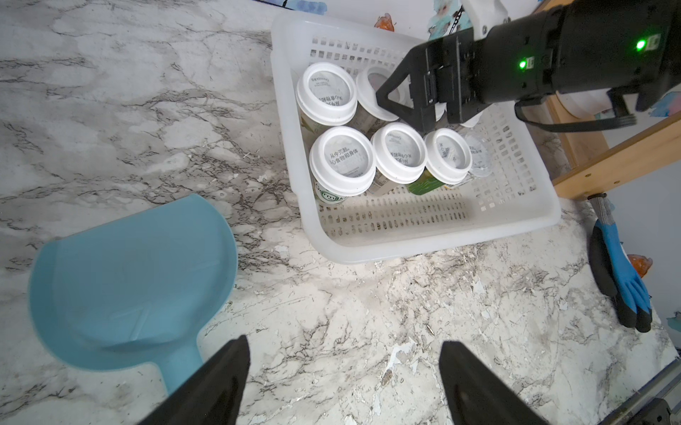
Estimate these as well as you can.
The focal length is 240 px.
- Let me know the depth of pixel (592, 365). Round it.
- About 39 cm from the camera.
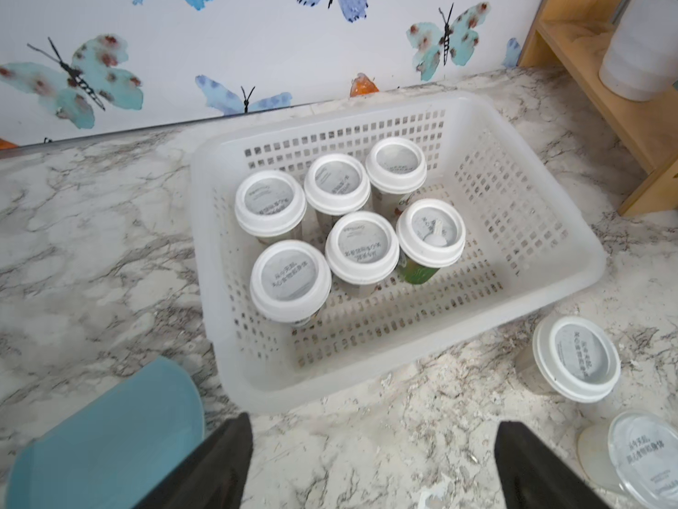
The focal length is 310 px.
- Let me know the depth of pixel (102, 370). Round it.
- About 33 cm from the camera.
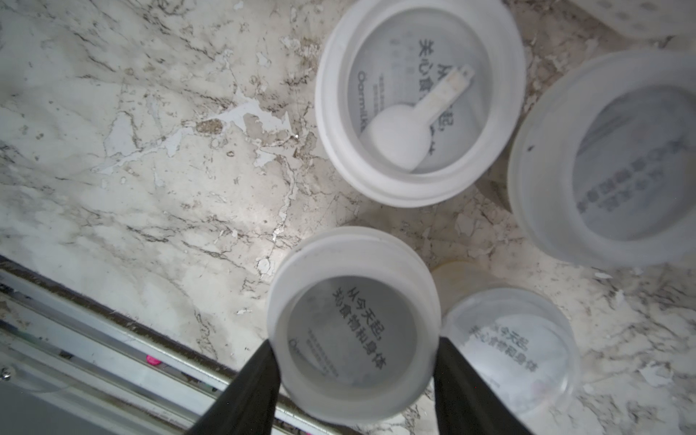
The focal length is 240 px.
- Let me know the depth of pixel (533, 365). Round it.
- About 11 cm from the camera.
